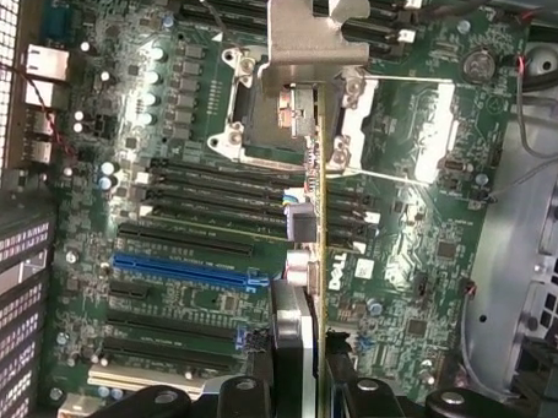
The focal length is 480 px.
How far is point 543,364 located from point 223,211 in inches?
8.43

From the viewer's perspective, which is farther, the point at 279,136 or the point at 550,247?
the point at 550,247

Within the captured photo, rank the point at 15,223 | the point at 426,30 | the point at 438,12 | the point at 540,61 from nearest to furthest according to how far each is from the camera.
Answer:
the point at 15,223 → the point at 438,12 → the point at 426,30 → the point at 540,61

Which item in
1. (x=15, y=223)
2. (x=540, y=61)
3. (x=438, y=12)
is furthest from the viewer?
(x=540, y=61)

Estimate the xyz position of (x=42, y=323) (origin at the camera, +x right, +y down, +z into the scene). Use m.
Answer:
(-0.161, 0.078, 0.323)

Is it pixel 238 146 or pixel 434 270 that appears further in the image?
pixel 434 270

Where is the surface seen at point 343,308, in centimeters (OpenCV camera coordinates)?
(4.5, 6.9, 33.7)

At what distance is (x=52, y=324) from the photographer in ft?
1.077

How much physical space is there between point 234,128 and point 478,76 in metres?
0.163

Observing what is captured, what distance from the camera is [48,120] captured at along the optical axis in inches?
10.64

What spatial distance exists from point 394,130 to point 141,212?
6.77 inches

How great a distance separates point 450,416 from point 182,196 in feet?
0.805

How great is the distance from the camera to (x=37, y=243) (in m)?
0.294

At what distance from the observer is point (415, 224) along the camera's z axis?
1.087 feet

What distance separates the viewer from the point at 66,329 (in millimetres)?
329

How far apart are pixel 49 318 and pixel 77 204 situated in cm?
8.3

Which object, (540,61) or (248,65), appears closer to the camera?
(248,65)

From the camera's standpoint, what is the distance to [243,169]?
31.8cm

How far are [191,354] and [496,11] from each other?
0.306 m

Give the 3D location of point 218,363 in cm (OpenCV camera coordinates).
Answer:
(-4.2, 10.8, 33.5)

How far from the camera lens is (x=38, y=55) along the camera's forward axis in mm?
275

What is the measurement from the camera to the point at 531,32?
0.328m

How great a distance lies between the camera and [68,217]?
319 millimetres
